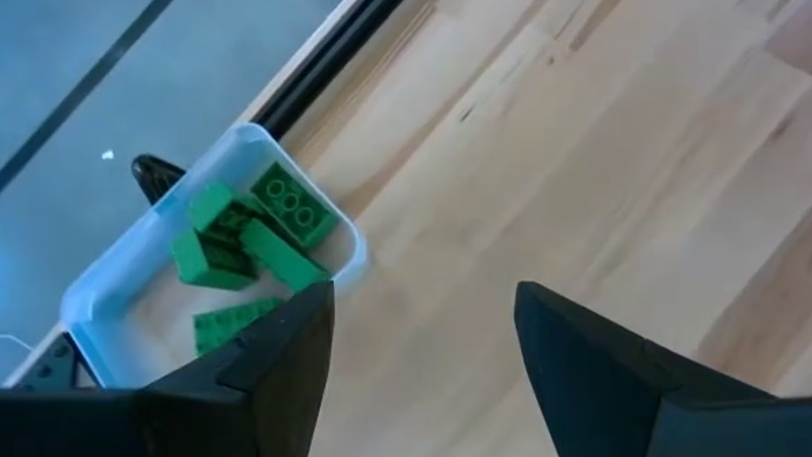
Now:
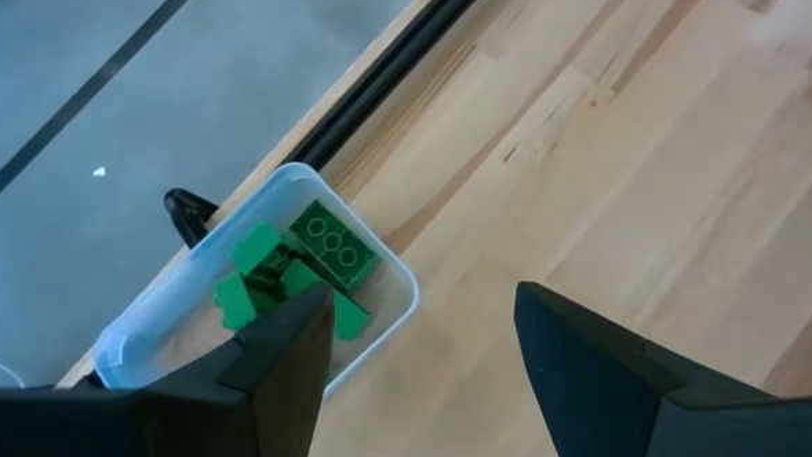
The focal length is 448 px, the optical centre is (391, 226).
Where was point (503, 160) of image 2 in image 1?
[461, 120]
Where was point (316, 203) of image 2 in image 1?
[275, 165]
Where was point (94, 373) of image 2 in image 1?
[70, 330]
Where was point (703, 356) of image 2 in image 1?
[650, 308]
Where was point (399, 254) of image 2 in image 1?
[355, 213]
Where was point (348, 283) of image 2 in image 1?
[304, 242]
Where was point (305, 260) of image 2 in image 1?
[264, 220]
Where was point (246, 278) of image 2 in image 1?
[200, 234]
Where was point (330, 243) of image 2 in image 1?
[288, 203]
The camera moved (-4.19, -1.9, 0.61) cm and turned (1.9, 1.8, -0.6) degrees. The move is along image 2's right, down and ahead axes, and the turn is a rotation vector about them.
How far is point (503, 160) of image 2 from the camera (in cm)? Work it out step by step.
Match in image 1: (461, 120)
Lens distortion: small
With the camera's turn undone = (461, 120) rotated by (-1.9, -1.8, 0.6) degrees = (447, 137)
Disparity in x = 447 - 503 = -56 px
Pixels from centre = 447 - 391 = 56 px
Depth = (focal length * move right - pixels from centre * move ahead) / disparity = (448 * (-4.19) - 56 * 0.61) / (-56) = (-1877.12 - 34.16) / (-56) = -1911.28 / (-56) = 34.1 cm
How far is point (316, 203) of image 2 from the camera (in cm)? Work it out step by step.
Match in image 1: (275, 165)
Lens distortion: small
With the camera's turn undone = (275, 165) rotated by (-1.9, -1.8, 0.6) degrees = (261, 178)
Disparity in x = 261 - 316 = -55 px
Pixels from centre = 261 - 391 = -130 px
Depth = (focal length * move right - pixels from centre * move ahead) / disparity = (448 * (-4.19) - (-130) * 0.61) / (-55) = (-1877.12 - (-79.3)) / (-55) = -1797.82 / (-55) = 32.7 cm
